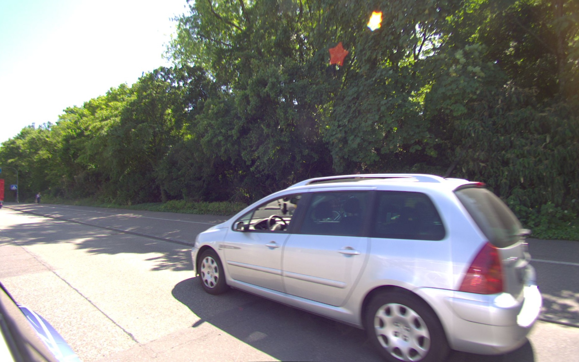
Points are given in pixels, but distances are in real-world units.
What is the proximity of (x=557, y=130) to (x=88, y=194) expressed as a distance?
35211 millimetres

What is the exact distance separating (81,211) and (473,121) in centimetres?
1823

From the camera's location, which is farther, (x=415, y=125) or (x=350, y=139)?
(x=350, y=139)

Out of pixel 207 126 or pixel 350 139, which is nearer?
pixel 350 139

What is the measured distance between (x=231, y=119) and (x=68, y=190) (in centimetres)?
3548

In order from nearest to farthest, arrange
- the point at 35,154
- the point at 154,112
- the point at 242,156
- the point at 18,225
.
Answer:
1. the point at 18,225
2. the point at 242,156
3. the point at 154,112
4. the point at 35,154

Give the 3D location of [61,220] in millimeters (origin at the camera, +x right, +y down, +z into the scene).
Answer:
(-8692, 1536, 11676)

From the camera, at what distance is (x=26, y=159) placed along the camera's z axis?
47435 mm

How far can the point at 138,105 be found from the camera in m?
24.4

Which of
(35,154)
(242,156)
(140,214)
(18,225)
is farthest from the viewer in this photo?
(35,154)

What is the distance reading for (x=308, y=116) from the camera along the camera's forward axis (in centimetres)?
1296

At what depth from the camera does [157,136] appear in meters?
24.7

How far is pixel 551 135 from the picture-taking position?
723 cm

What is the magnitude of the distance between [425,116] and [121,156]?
2509 cm

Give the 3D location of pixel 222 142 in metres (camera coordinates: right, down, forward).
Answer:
(-2.85, -1.65, 13.63)

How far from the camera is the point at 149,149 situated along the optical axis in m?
25.2

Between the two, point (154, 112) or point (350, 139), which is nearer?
point (350, 139)

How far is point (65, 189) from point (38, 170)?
13.8 metres

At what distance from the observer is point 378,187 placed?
8.92 ft

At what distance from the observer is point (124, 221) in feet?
37.7

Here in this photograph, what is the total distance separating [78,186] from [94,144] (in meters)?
8.77

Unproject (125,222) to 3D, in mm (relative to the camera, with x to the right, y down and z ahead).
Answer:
(-6016, 1548, 11383)

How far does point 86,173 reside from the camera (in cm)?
3109
